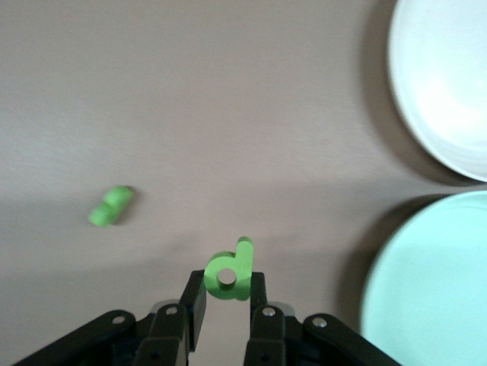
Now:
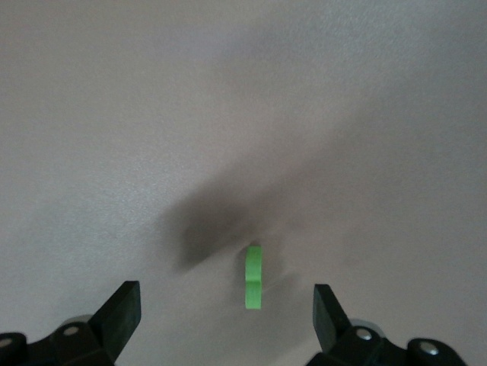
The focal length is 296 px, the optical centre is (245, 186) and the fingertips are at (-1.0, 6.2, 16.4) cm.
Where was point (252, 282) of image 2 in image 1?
[105, 203]
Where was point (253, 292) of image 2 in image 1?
[100, 211]
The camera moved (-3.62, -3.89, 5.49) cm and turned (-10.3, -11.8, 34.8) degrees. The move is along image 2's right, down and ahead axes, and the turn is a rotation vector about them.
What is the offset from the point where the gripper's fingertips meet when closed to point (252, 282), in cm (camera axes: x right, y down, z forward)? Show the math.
Same point in image 1: (105, 203)
Lens distortion: small
Without the rotation = (105, 203) rotated by (10.3, 11.8, -34.8) degrees = (188, 207)
Parallax in y = 207 - 282 = -75 px
Pixels from centre = 207 - 186 = 21 px
Depth = (focal length × move down - pixels from centre × move ahead) / parallax = (296 × (-3.89) - 21 × 5.49) / (-75) = (-1151.44 - 115.29) / (-75) = -1266.73 / (-75) = 16.9 cm
Right of the camera = (x - centre x) × depth / focal length = (252 - 245) × 16.9 / 296 = 0.4 cm
Down from the camera = (y - centre y) × depth / focal length = (282 - 186) × 16.9 / 296 = 5.5 cm
From the fingertips = (right, down, depth) - fingertips = (0.4, 5.5, 16.9) - (-1.0, 6.2, 16.4) = (1.4, -0.7, 0.5) cm
Between the fingers? yes
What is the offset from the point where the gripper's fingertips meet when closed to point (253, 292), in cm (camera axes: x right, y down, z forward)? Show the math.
Same point in image 1: (100, 211)
Lens distortion: small
Without the rotation = (100, 211) rotated by (10.3, 11.8, -34.8) degrees = (189, 215)
Parallax in y = 215 - 292 = -77 px
Pixels from centre = 215 - 186 = 29 px
Depth = (focal length × move down - pixels from centre × move ahead) / parallax = (296 × (-3.89) - 29 × 5.49) / (-77) = (-1151.44 - 159.21) / (-77) = -1310.65 / (-77) = 17.0 cm
Right of the camera = (x - centre x) × depth / focal length = (253 - 245) × 17.0 / 296 = 0.5 cm
Down from the camera = (y - centre y) × depth / focal length = (292 - 186) × 17.0 / 296 = 6.1 cm
From the fingertips = (right, down, depth) - fingertips = (0.5, 6.1, 17.0) - (-1.0, 6.2, 16.4) = (1.5, -0.1, 0.6) cm
Between the fingers? maybe
